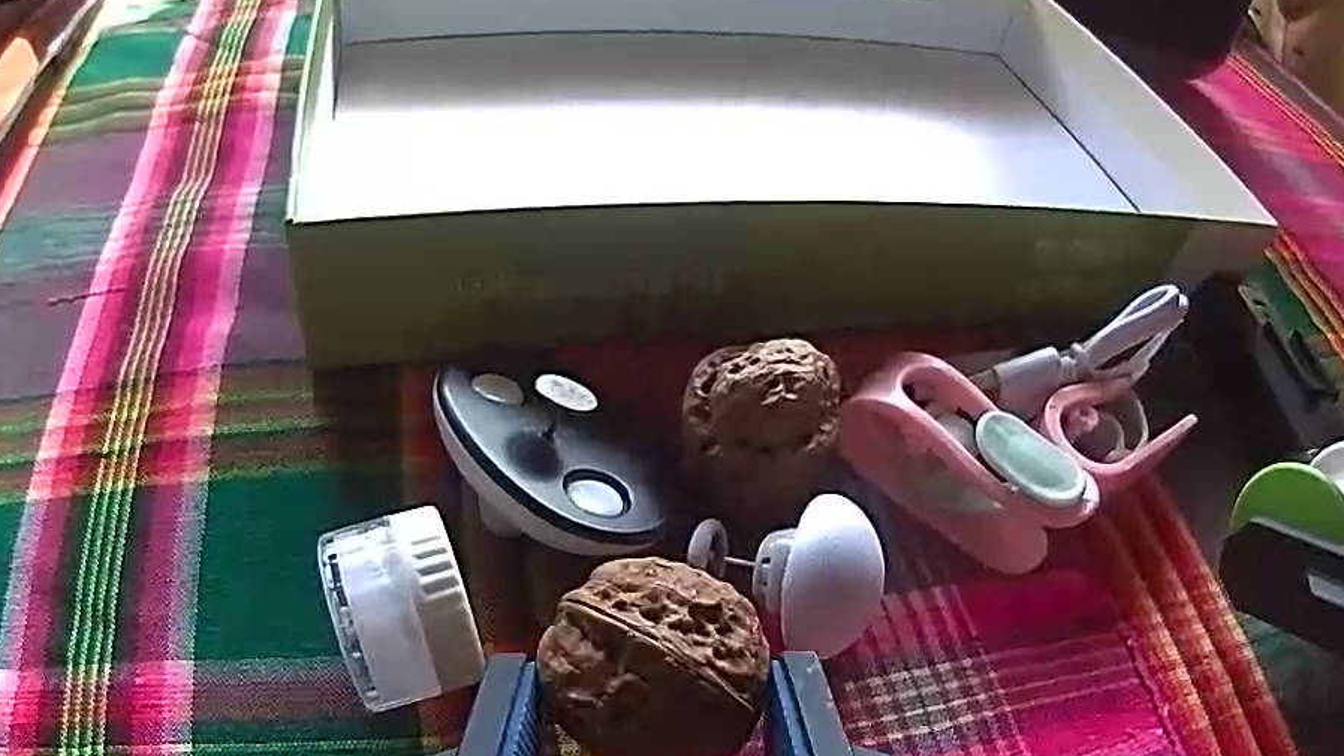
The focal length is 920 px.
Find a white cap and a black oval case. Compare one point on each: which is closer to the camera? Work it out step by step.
White cap: pixel (400, 602), depth ≈ 11.7 cm
Black oval case: pixel (556, 460), depth ≈ 14.2 cm
Comparison: 11.7 < 14.2
Answer: white cap
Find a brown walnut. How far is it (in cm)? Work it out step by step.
Location: (653, 662)
Edge pixels: (538, 666), (768, 666)
Size in the image = 768 - 538 = 230 px
Real size ≈ 2.9 cm
Distance = focal length × real size / size in the image = 920 × 2.9 / 230 = 11.6 cm
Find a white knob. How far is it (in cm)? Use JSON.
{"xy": [823, 566], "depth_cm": 13.4}
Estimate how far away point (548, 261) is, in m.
0.164
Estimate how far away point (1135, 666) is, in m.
0.152
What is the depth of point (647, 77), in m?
0.259
